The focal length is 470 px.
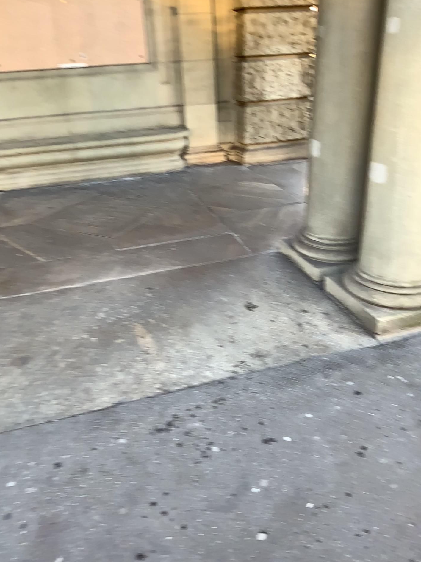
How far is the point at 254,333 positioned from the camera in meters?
2.70

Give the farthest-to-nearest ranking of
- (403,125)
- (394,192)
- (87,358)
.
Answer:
(87,358) → (394,192) → (403,125)

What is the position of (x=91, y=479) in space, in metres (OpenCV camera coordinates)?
(-0.47, 0.77, 1.86)

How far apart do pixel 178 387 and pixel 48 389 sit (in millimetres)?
641

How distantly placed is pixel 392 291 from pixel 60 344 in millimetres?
1868

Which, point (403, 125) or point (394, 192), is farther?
point (394, 192)

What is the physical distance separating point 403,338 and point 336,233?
0.89 metres

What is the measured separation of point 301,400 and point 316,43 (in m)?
2.08

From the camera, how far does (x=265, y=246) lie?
3.77 m

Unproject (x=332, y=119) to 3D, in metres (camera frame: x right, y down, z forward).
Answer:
(0.75, -0.99, 2.90)

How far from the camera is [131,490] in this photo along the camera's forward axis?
5.94 feet

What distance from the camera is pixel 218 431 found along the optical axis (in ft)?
6.75

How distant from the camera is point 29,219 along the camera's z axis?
182 inches

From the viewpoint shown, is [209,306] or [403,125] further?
[209,306]

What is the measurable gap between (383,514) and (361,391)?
646 mm

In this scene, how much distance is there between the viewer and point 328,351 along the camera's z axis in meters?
2.52

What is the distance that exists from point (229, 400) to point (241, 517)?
602 millimetres

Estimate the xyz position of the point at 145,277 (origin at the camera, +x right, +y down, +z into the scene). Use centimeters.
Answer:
(-47, -2, 338)

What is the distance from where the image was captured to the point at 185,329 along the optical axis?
277 centimetres

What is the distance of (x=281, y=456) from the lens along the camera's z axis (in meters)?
1.92

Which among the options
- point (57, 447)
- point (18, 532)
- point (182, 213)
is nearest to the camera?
point (18, 532)

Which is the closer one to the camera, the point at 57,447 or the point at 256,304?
the point at 57,447

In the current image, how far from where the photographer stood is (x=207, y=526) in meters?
1.66
